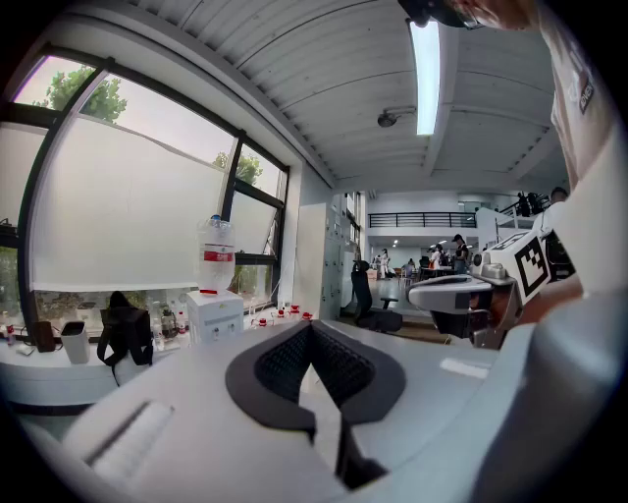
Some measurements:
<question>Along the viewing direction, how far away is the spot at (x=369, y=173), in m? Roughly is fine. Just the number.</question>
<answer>2.7</answer>
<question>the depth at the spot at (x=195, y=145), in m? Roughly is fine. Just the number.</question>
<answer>1.0</answer>
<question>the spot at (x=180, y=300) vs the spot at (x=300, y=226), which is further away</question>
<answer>spot at (x=300, y=226)</answer>
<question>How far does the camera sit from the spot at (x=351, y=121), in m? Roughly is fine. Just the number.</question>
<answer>1.5</answer>
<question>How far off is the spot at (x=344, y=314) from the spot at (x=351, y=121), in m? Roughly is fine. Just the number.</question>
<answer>3.0</answer>
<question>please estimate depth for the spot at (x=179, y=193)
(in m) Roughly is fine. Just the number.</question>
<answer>1.0</answer>
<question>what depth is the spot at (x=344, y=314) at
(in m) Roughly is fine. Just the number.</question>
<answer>2.5</answer>
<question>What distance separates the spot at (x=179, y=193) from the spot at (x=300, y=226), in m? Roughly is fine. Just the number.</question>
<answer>1.4</answer>
